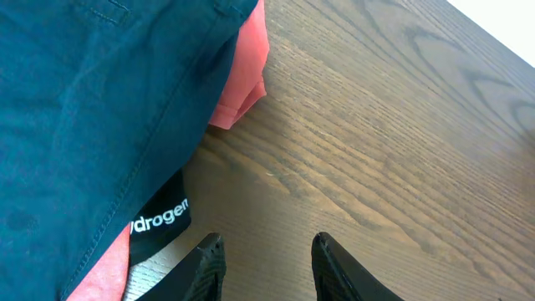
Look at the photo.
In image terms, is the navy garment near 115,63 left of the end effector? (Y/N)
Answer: Y
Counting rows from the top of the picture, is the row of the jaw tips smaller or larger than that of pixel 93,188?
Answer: larger
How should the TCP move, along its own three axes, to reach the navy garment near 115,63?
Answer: left by 9.6 centimetres / up by 4.7 centimetres / forward by 10.5 centimetres
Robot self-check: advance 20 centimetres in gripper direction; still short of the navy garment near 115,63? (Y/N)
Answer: N
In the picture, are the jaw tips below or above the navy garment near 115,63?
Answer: below
